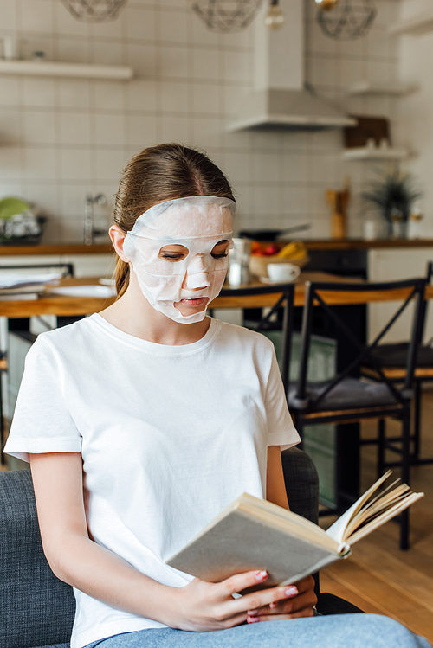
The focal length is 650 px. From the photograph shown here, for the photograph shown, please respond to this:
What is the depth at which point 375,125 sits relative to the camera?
505 centimetres

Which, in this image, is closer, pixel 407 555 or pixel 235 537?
pixel 235 537

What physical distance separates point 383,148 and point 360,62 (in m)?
0.72

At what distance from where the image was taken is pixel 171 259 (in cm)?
101

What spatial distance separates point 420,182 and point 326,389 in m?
3.43

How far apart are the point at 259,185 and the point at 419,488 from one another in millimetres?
2814

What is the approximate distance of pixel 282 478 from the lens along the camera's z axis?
107 cm

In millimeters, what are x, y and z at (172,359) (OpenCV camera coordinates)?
(-67, 54, 1005)

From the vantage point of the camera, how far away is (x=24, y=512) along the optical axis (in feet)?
3.31

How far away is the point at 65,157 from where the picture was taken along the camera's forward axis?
4367 millimetres

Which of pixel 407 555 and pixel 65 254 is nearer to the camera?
pixel 407 555

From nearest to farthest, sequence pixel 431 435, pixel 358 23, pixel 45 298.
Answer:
1. pixel 45 298
2. pixel 431 435
3. pixel 358 23

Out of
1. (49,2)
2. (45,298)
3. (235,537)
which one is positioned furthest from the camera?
(49,2)

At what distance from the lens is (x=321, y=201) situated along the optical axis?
503cm

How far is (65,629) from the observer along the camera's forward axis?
1.05 metres

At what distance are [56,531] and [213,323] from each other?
16.3 inches

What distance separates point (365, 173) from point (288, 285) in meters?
3.41

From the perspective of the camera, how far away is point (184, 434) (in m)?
0.94

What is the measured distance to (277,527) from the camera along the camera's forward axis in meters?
0.70

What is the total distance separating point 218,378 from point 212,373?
0.04 ft

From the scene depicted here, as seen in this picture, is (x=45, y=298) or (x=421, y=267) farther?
(x=421, y=267)

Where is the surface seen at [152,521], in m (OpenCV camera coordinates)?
(-0.09, 0.27, 0.90)

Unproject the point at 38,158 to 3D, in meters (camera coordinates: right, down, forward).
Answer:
(-1.17, -1.09, 4.30)
